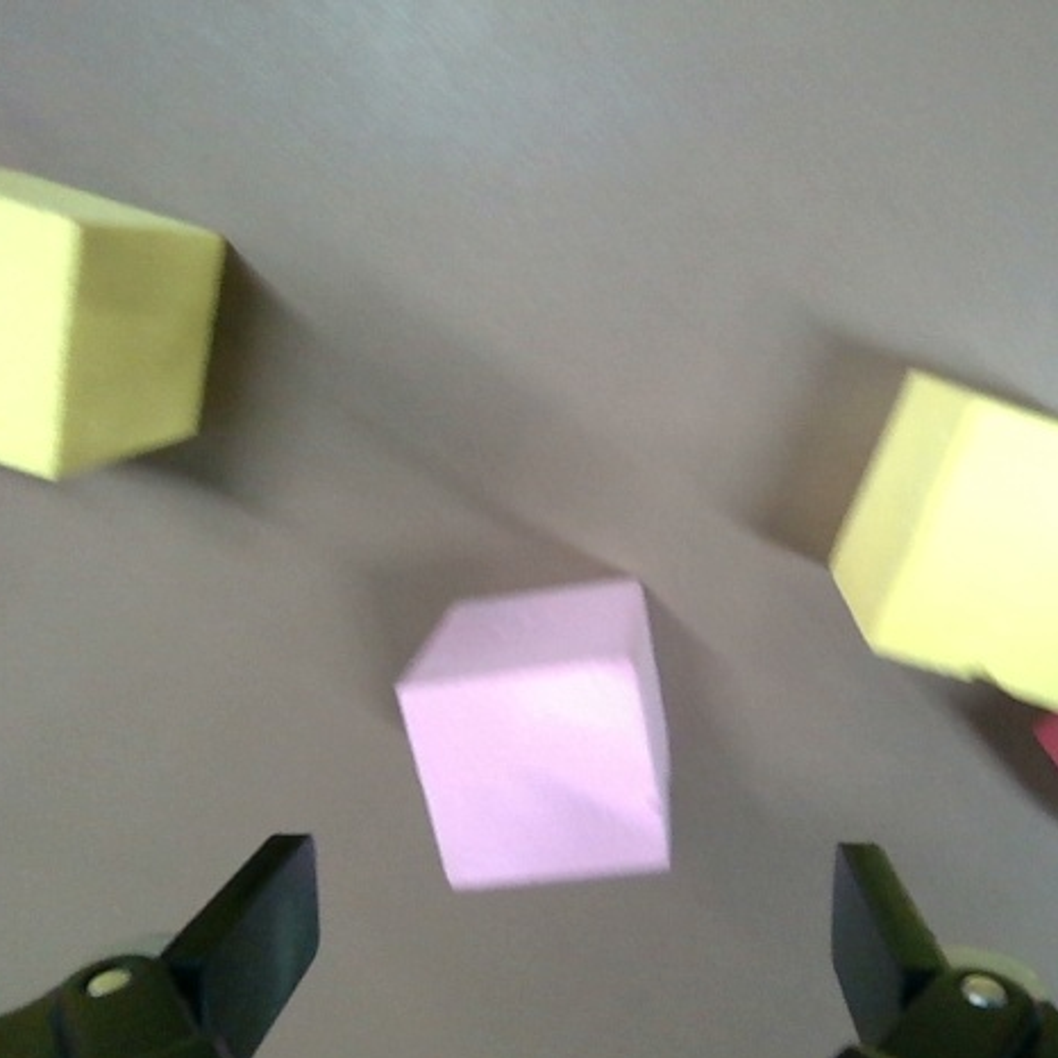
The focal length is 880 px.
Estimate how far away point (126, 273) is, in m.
0.21
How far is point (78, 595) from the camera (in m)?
0.28
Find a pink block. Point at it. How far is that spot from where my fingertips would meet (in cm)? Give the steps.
Where the fingertips would meet: pixel (576, 887), depth ~ 16.4 cm
Pink block: pixel (530, 693), depth ~ 21.5 cm
Ahead = object depth - fingertip depth = 21.5 - 16.4 = 5.1 cm
Right of the fingertips ~ -1.4 cm
Down from the fingertips ~ -2.8 cm
Distance = sqrt(ahead**2 + right**2 + down**2) = sqrt(5.1**2 + (-1.4)**2 + (-2.8)**2) = 6.0 cm
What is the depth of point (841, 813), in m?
0.29
